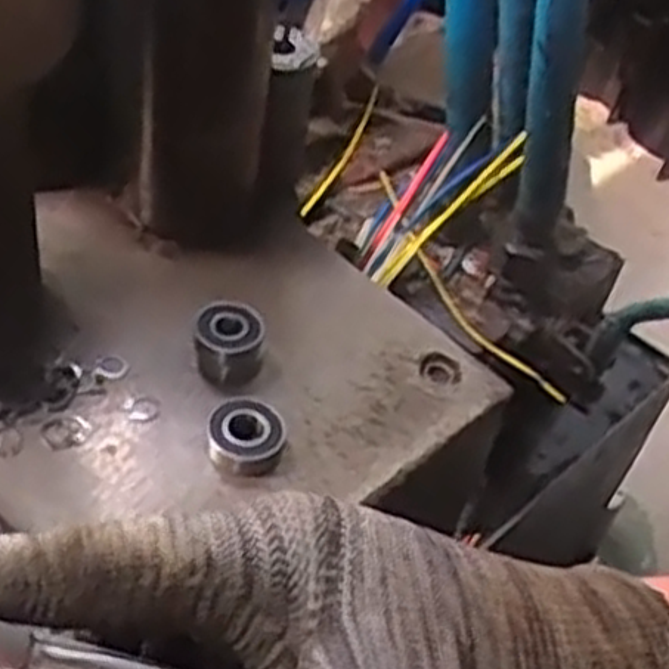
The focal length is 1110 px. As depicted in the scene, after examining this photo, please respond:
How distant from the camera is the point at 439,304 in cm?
67.1

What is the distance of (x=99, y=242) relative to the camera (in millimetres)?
543

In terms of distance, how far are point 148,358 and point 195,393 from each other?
1.17 inches

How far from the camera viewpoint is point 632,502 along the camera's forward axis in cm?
102.8

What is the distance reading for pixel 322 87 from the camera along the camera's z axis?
31.14 inches

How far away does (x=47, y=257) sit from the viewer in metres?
0.526

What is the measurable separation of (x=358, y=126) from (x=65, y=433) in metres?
0.409

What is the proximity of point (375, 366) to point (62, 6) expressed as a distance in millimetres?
208

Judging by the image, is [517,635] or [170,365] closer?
[517,635]

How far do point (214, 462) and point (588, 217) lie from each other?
98.3cm

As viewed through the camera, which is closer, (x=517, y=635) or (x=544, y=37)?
(x=517, y=635)

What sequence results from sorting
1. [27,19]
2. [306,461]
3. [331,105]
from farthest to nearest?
[331,105], [306,461], [27,19]

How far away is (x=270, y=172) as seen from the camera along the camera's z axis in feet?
1.826

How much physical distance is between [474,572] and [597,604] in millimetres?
34

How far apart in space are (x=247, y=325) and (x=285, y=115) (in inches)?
4.79

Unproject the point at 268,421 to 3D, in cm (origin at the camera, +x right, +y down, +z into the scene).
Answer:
(-2.8, 3.7, 46.9)

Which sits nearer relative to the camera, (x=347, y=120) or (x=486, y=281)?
(x=486, y=281)

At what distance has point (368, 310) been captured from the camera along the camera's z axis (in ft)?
1.762

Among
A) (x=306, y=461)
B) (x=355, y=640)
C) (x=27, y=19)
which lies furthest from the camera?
(x=306, y=461)

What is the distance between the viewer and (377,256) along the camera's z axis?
2.208ft

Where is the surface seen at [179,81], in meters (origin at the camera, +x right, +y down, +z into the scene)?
(-0.070, -0.113, 0.507)

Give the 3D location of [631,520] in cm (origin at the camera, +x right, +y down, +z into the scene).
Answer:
(26.7, 16.9, 101.3)

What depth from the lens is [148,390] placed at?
1.600ft
